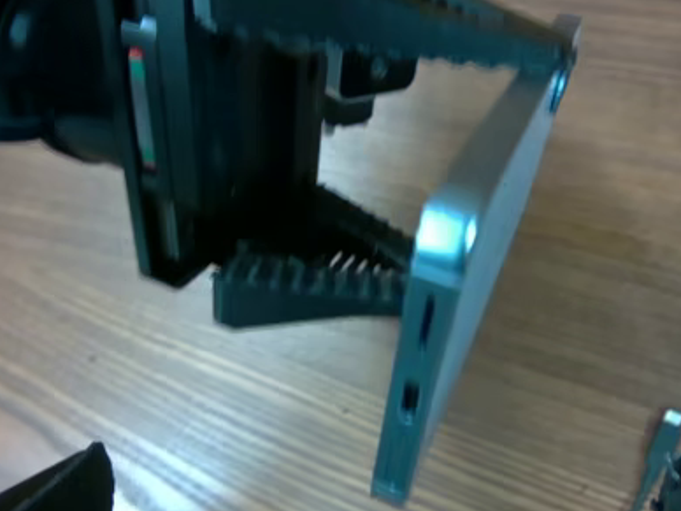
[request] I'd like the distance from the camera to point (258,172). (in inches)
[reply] 7.2
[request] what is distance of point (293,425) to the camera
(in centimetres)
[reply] 36.7
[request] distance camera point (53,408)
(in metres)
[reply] 0.435
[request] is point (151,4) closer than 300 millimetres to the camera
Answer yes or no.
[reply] yes
